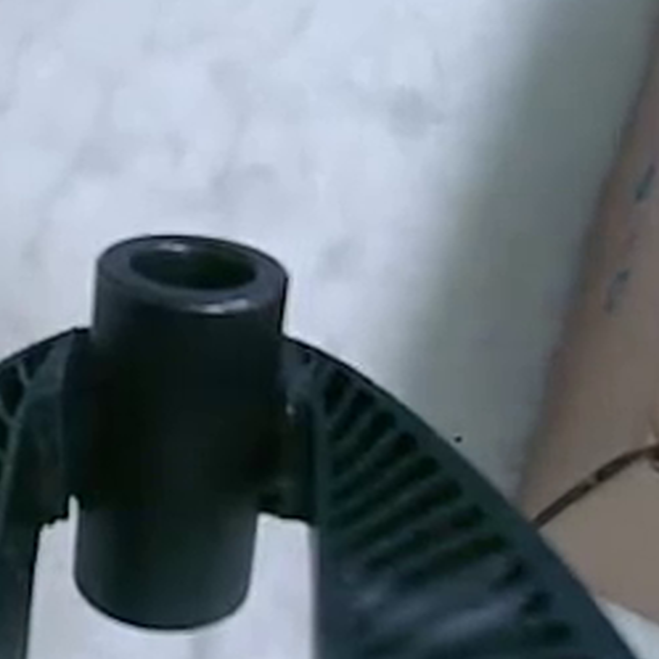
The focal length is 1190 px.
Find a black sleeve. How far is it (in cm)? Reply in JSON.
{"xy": [186, 422], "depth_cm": 12.3}
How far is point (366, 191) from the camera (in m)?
0.226
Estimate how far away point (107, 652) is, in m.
0.175
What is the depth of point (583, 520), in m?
0.169
